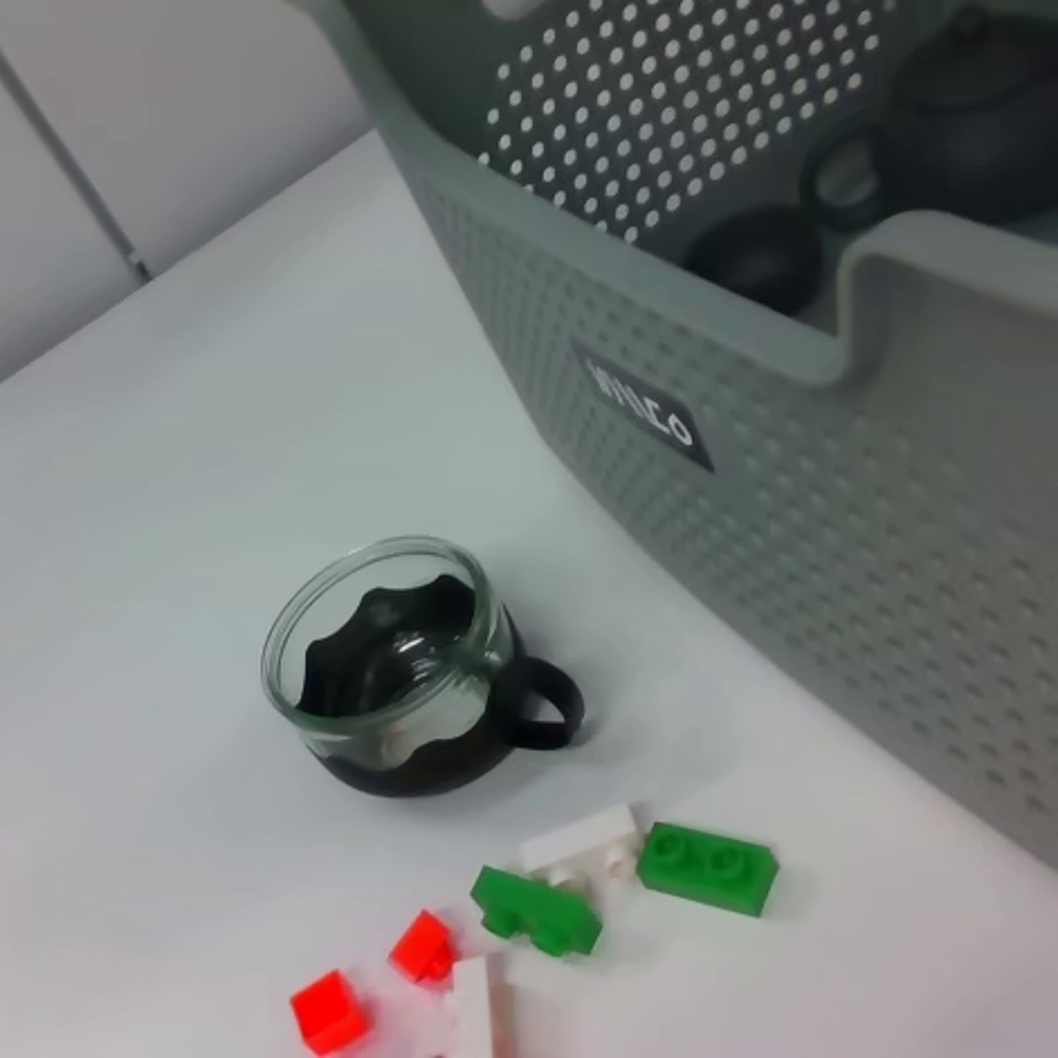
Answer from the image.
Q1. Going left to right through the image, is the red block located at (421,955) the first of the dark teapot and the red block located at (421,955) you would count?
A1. yes

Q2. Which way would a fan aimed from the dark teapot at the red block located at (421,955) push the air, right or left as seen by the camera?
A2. left

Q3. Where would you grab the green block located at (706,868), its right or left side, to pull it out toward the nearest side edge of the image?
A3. right

